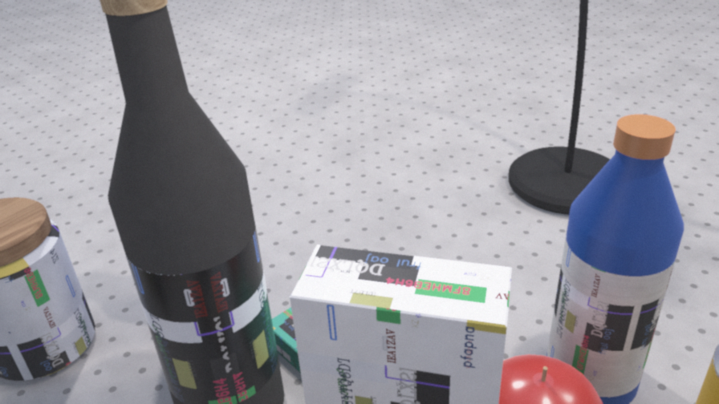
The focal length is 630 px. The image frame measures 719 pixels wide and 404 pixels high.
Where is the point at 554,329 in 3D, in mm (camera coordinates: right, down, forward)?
(134, 87, 430)

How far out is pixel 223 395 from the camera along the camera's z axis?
39.3 centimetres

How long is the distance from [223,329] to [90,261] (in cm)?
29.5

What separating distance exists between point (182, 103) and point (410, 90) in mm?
620

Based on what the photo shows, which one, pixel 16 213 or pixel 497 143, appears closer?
pixel 16 213

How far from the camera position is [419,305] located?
0.26 metres

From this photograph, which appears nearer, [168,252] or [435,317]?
[435,317]

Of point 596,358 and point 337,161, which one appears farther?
point 337,161

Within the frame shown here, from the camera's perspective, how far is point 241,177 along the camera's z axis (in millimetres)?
346

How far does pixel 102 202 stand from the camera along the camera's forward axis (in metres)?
0.69

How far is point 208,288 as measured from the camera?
348 millimetres

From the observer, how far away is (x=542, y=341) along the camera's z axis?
486 mm

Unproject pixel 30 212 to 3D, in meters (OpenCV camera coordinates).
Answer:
(-0.237, 0.008, 0.451)

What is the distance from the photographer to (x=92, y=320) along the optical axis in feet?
1.68

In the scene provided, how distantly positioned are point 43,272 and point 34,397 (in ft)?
0.33

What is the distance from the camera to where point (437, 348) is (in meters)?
0.26

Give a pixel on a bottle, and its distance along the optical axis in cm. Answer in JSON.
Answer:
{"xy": [618, 262], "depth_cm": 36.1}

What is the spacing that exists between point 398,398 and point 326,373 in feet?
0.12
